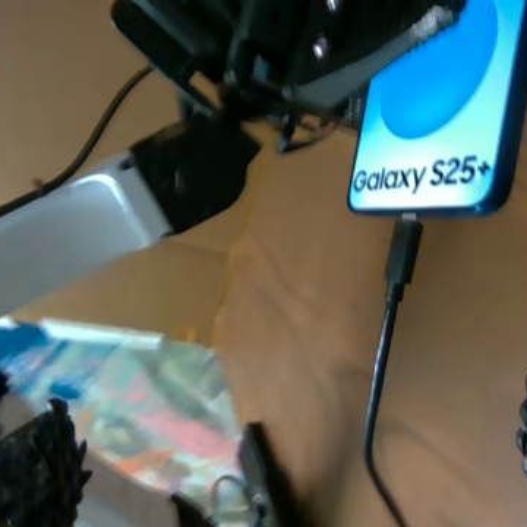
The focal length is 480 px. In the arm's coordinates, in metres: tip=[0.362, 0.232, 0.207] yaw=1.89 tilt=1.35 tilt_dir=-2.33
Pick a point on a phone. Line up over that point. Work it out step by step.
Phone: pixel (448, 95)
Spot straight below the gripper: right of the picture
Gap right in the picture: about 0.024 m (measured in the arm's xy plane; from this camera angle, the point appears left of the landing spot)
Gap up in the picture: about 0.110 m
Picture right, in the arm's axes = (cos(yaw), sin(yaw)) = (cos(1.89), sin(1.89)) = (-0.314, 0.949)
Picture up, in the arm's axes = (-sin(yaw), cos(yaw)) = (-0.949, -0.314)
Move = gap right * picture right + gap up * picture up = 0.024 * (-0.314, 0.949) + 0.110 * (-0.949, -0.314) = (-0.112, -0.012) m
Goal = tip + move = (0.362, 0.232) + (-0.112, -0.012) = (0.250, 0.220) m
Length of the move = sqrt((-0.112)^2 + (-0.012)^2) = 0.113 m
Already lined up (within 0.02 m)? 0.113 >= 0.02, so no
